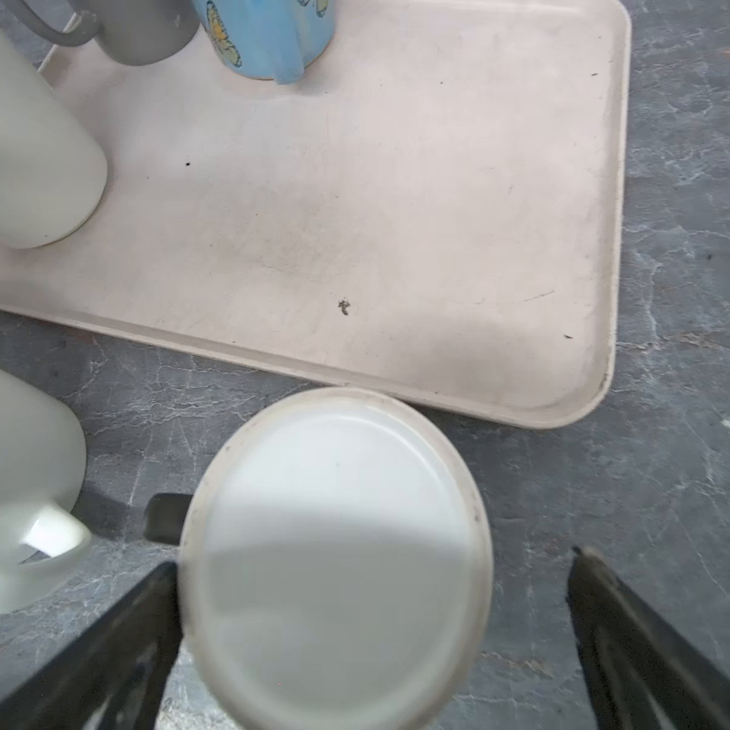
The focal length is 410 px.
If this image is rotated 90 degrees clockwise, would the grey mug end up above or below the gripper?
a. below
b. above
b
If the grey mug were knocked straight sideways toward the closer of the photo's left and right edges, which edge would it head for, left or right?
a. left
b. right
a
